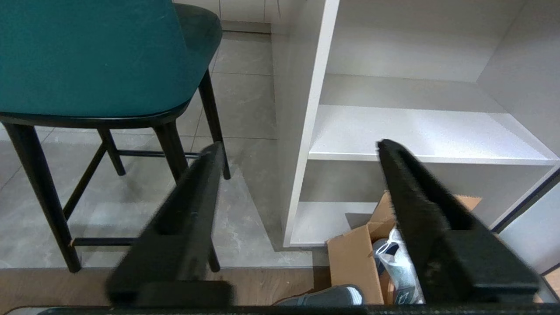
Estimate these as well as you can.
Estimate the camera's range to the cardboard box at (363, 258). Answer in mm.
657 mm

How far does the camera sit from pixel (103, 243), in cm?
72.1 cm

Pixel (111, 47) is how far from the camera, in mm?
346 mm

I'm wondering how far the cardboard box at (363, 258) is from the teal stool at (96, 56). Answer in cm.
63.4 cm

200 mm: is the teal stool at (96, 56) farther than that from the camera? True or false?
True

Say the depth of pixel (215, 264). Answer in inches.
31.2 in

